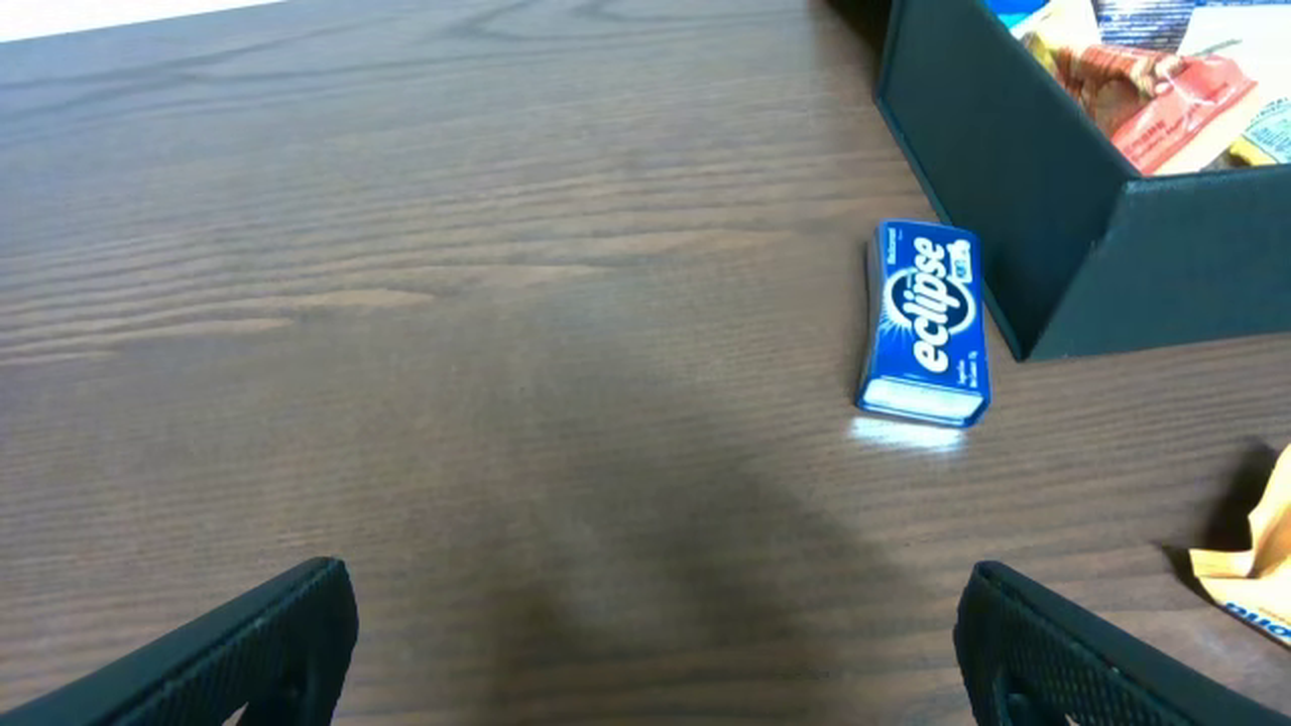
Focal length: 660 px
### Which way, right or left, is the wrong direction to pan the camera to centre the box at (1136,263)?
Left

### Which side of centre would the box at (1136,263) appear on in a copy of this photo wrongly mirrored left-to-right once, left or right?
Left

